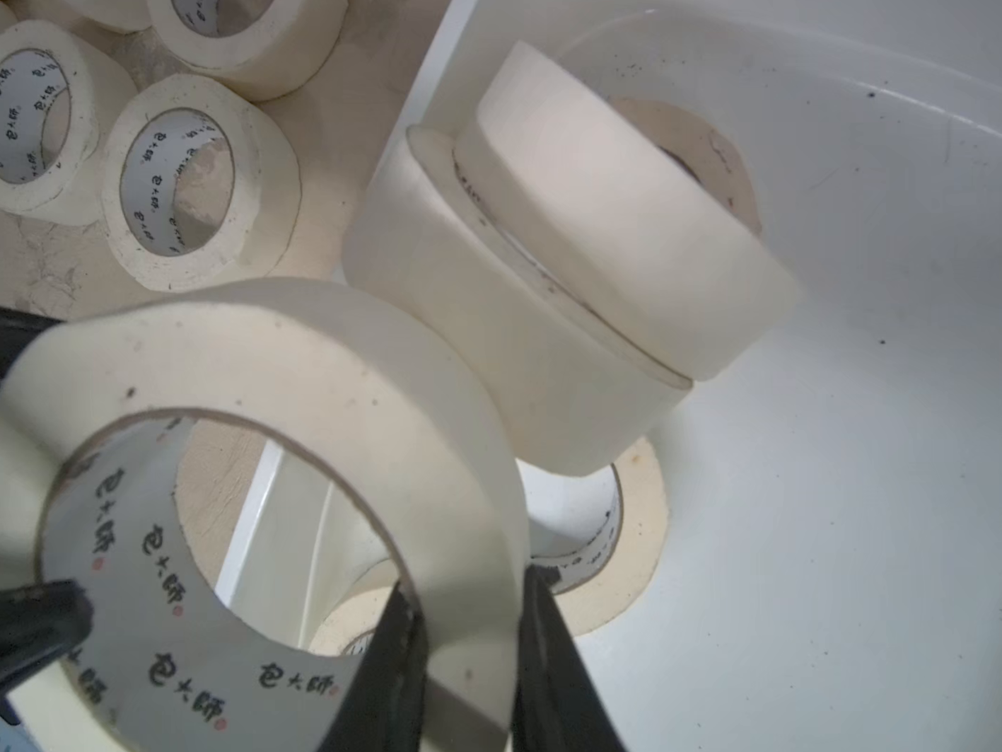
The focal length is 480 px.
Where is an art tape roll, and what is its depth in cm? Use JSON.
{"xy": [603, 209], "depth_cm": 11.7}
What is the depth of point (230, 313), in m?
0.08
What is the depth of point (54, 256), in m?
0.35
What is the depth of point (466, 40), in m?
0.19
